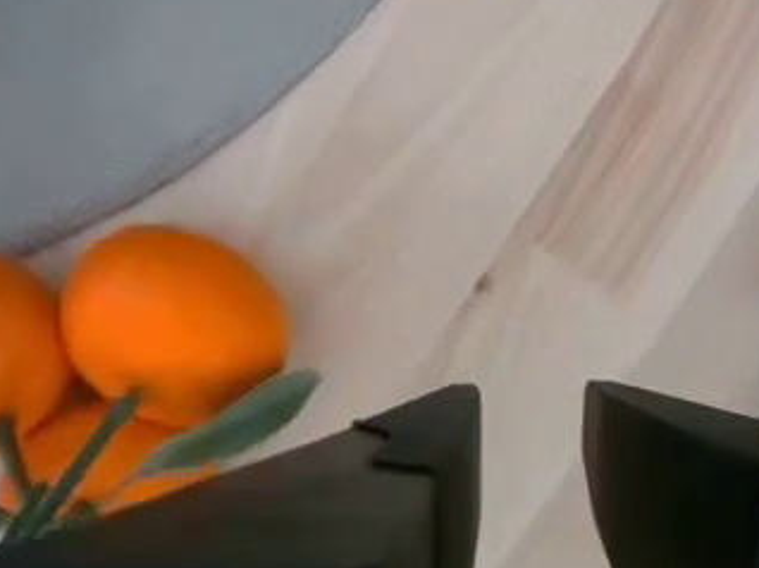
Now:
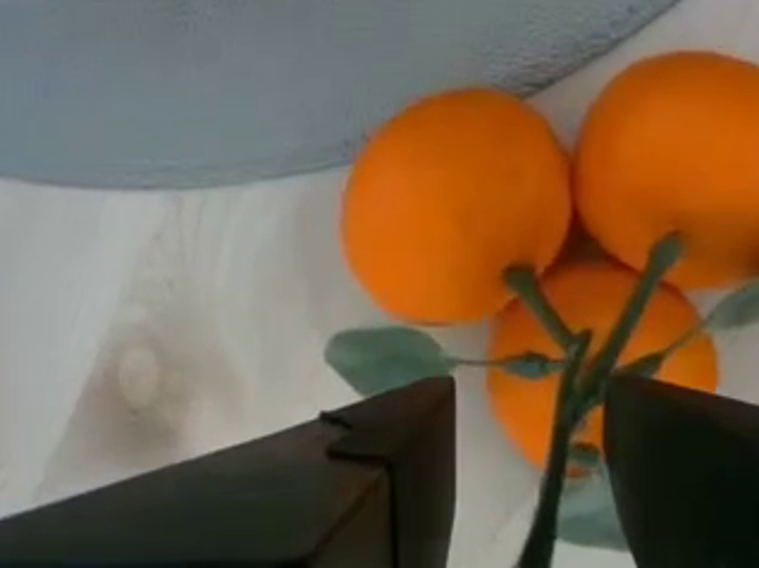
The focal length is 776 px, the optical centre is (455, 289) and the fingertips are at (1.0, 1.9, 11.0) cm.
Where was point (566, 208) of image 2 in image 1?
[51, 361]
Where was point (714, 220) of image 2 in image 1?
[168, 377]
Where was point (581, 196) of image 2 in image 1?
[67, 349]
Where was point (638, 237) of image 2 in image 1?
[106, 390]
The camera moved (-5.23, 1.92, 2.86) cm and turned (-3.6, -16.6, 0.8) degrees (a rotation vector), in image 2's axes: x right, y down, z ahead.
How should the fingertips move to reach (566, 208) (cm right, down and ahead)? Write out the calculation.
In image 1: (51, 361)
Lens distortion: small
With the camera's turn undone = (51, 361) rotated by (3.6, 16.6, -0.8) degrees = (307, 311)
Parallax in x = 307 - 566 = -259 px
Pixels from centre = 307 - 455 = -148 px
Depth = (focal length * move right - pixels from centre * move ahead) / parallax = (776 * (-5.23) - (-148) * 2.86) / (-259) = (-4058.48 - (-423.28)) / (-259) = -3635.2 / (-259) = 14.0 cm
Right of the camera = (x - centre x) * depth / focal length = (566 - 455) * 14.0 / 776 = 2.0 cm
Down from the camera = (y - centre y) * depth / focal length = (208 - 289) * 14.0 / 776 = -1.5 cm
Offset = (right, down, depth) - fingertips = (2.0, -1.5, 14.0) - (1.0, 1.9, 11.0) = (1.0, -3.4, 3.0) cm
Between the fingers? no
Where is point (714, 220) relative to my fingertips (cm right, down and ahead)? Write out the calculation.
In image 1: (168, 377)
Lens distortion: small
With the camera's turn undone = (168, 377) rotated by (3.6, 16.6, -0.8) degrees = (407, 326)
Parallax in x = 407 - 714 = -307 px
Pixels from centre = 407 - 455 = -48 px
Depth = (focal length * move right - pixels from centre * move ahead) / parallax = (776 * (-5.23) - (-48) * 2.86) / (-307) = (-4058.48 - (-137.28)) / (-307) = -3921.2 / (-307) = 12.8 cm
Right of the camera = (x - centre x) * depth / focal length = (714 - 455) * 12.8 / 776 = 4.3 cm
Down from the camera = (y - centre y) * depth / focal length = (220 - 289) * 12.8 / 776 = -1.1 cm
Offset = (right, down, depth) - fingertips = (4.3, -1.1, 12.8) - (1.0, 1.9, 11.0) = (3.3, -3.0, 1.8) cm
Between the fingers? no
